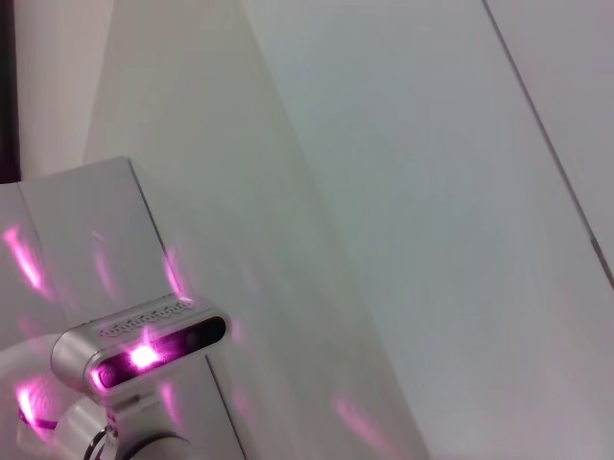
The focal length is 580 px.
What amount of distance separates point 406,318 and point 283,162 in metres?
0.451

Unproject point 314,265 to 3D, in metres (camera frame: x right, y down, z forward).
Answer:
(0.001, 0.066, 1.106)

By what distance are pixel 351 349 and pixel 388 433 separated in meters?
0.157

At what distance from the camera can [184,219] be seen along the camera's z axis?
63.61 inches

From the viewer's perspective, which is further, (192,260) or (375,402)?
(192,260)

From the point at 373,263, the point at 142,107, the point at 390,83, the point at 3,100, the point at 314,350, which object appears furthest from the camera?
the point at 3,100

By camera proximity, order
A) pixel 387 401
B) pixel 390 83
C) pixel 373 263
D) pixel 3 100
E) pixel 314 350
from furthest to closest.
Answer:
pixel 3 100
pixel 314 350
pixel 387 401
pixel 373 263
pixel 390 83

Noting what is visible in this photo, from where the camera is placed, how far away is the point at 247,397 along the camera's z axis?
5.162 feet

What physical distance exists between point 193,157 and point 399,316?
0.839 metres

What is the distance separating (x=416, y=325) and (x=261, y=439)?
96.9 centimetres

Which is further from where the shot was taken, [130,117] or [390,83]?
[130,117]

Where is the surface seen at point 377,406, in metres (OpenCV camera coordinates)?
(0.114, 0.312, 1.038)

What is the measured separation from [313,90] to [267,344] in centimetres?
77.0

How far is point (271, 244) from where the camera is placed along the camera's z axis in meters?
1.231

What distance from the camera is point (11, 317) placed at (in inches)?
66.49

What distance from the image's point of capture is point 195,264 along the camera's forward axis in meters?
1.639

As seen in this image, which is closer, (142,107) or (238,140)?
(238,140)

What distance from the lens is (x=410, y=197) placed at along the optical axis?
2.230ft

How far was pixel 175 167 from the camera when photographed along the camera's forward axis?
1.558 m

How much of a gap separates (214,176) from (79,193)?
2.179ft

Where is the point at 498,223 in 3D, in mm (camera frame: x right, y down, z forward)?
(184, -8, 579)

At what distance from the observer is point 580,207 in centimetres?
49.8

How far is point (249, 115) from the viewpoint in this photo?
3.804 ft
